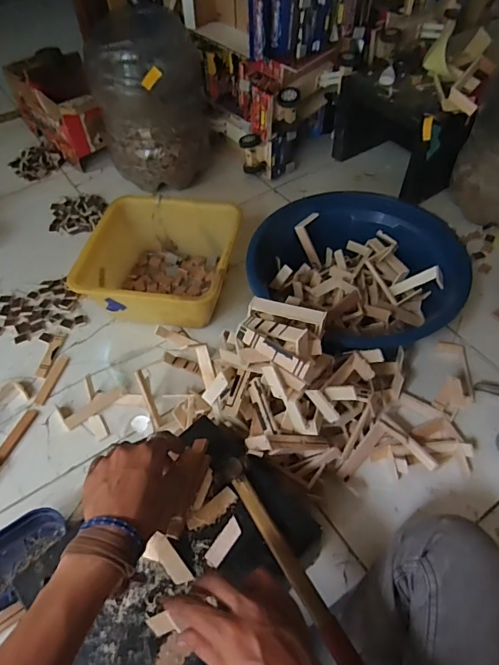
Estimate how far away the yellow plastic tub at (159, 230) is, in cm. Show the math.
Endpoints: (73, 264), (229, 264)
Physical span ≈ 30.3 cm
Span in pixels = 229 − 73 = 156 px
Focal length ≈ 450 px
Distance = focal length × physical span ÷ span in pixels = 450 × 30.3 ÷ 156 = 87.4 cm
